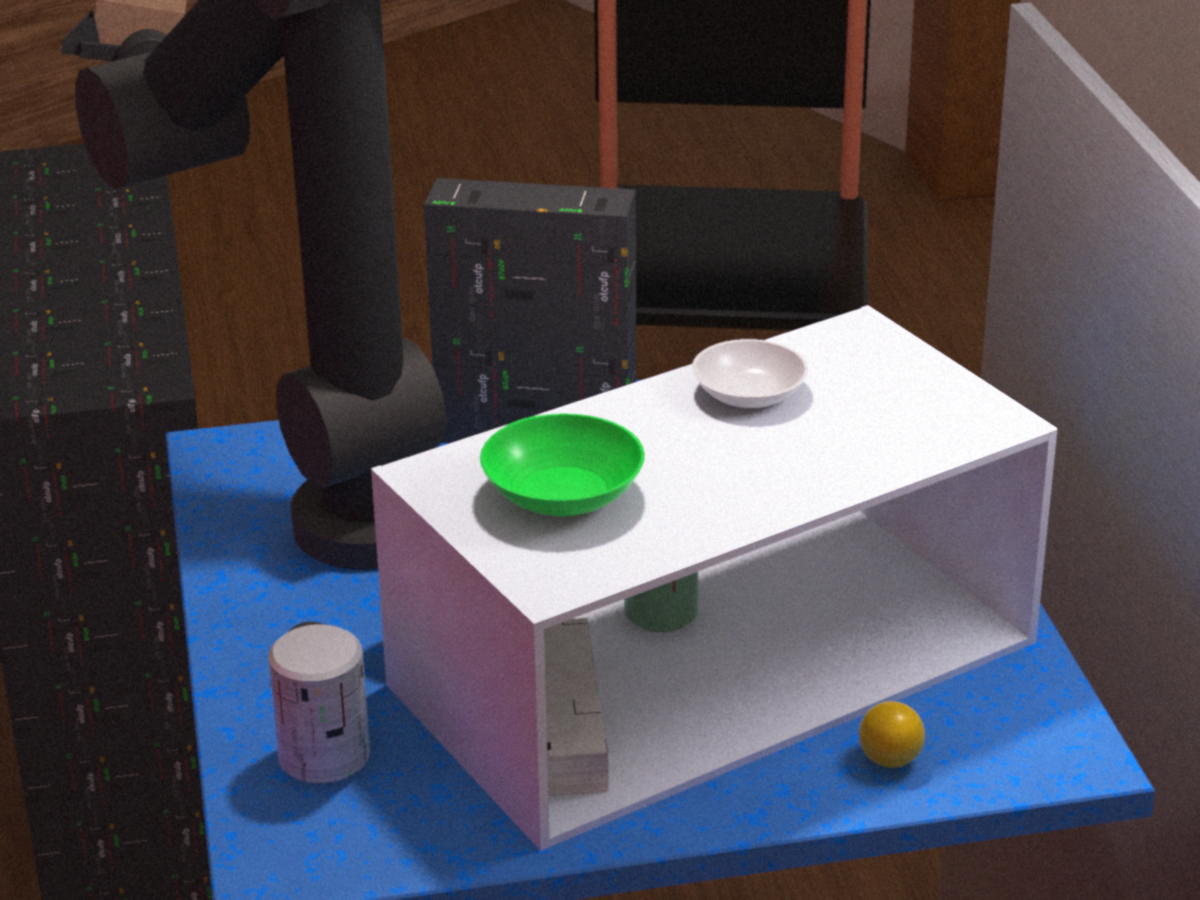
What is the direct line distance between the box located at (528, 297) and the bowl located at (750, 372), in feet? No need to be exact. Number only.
1
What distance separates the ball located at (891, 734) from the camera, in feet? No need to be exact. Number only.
6
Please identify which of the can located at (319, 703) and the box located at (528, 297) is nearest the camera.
can
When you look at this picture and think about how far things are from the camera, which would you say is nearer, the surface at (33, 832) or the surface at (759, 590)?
surface at (759, 590)
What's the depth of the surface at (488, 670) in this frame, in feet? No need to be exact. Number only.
6
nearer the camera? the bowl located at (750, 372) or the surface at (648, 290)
bowl located at (750, 372)
